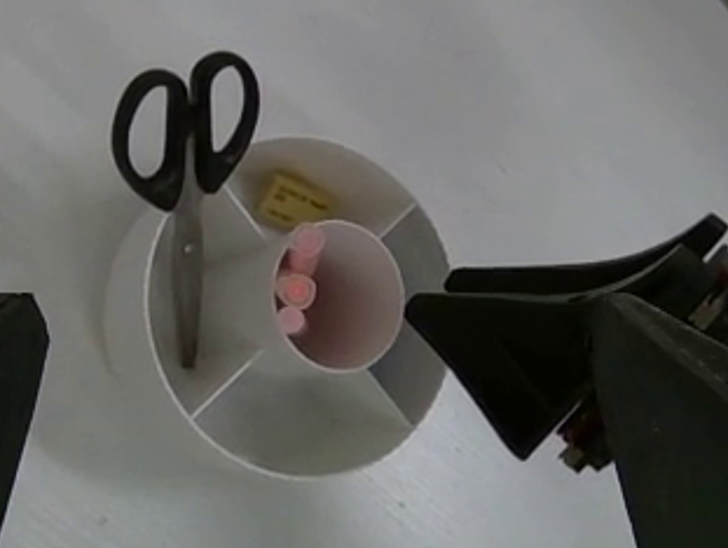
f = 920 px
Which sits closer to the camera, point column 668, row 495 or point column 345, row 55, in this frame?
point column 668, row 495
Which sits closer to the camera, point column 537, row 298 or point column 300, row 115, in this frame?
point column 537, row 298
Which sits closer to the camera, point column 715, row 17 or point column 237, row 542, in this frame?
point column 237, row 542
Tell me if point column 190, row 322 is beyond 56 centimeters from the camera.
No.
